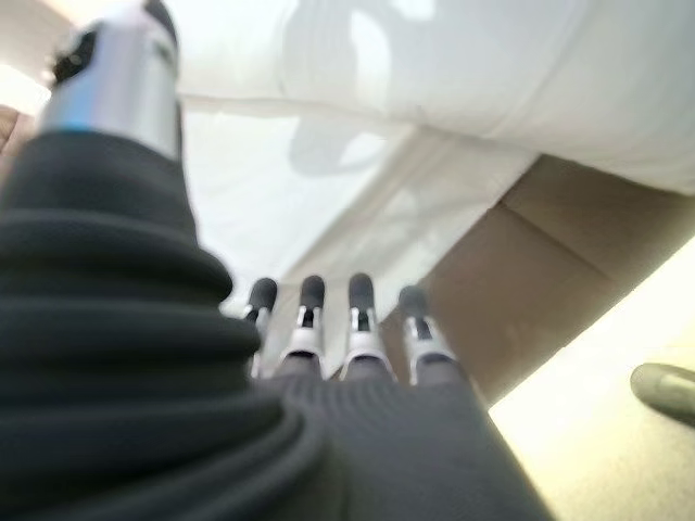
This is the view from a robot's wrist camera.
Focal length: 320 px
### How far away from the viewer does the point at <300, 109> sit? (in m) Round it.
0.38 meters

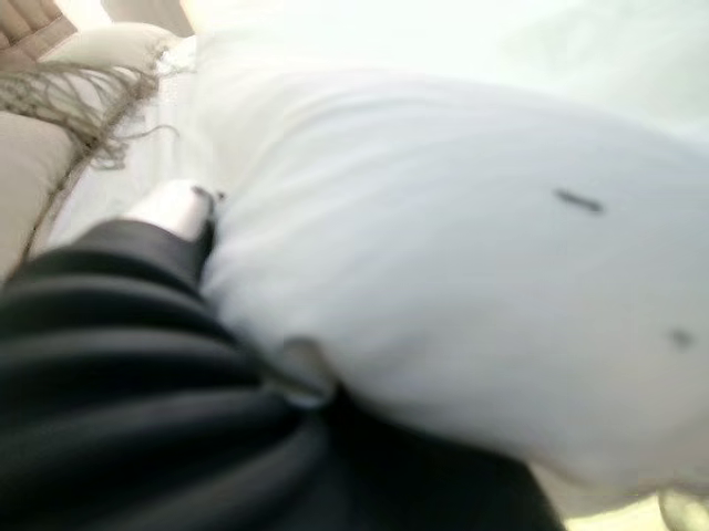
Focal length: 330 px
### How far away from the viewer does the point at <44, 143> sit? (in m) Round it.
0.65 meters

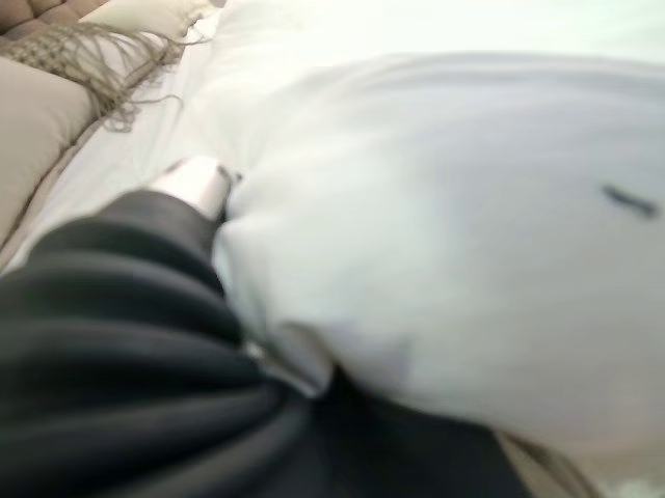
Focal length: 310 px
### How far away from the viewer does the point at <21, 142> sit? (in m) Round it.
0.57 meters

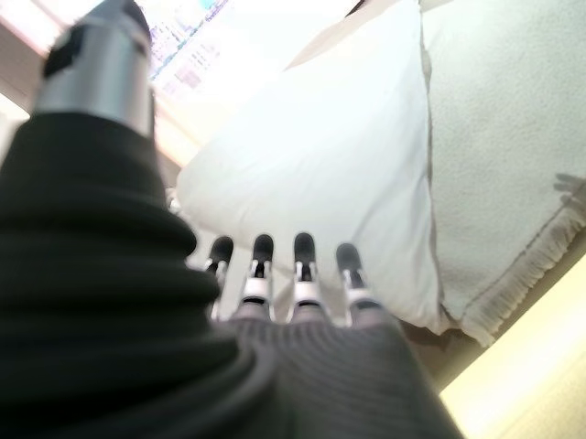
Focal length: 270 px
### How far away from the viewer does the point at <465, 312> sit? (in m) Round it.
0.39 meters

